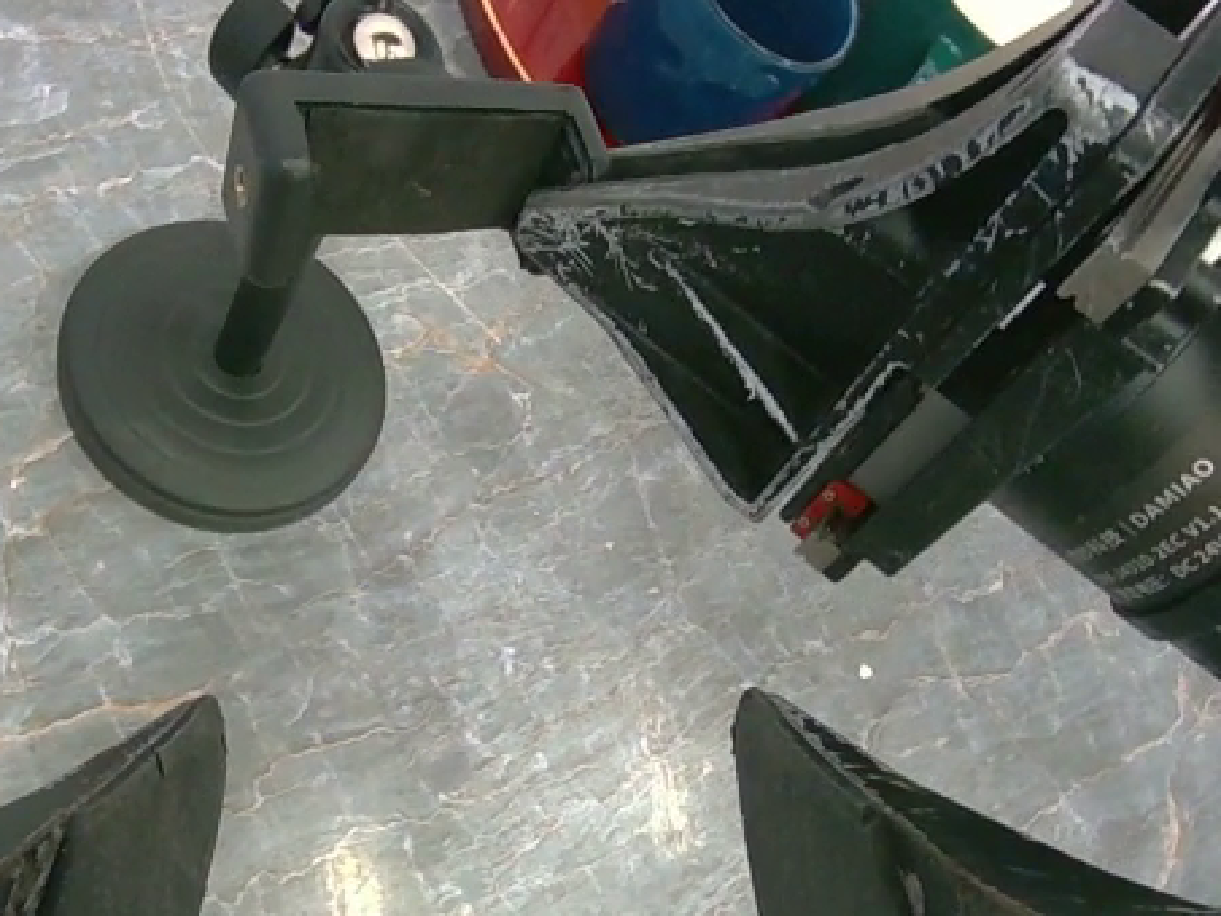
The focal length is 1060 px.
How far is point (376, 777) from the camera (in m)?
0.36
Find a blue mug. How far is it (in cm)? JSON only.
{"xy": [726, 28], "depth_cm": 39.2}
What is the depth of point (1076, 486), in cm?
16.1
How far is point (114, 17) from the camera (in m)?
0.39
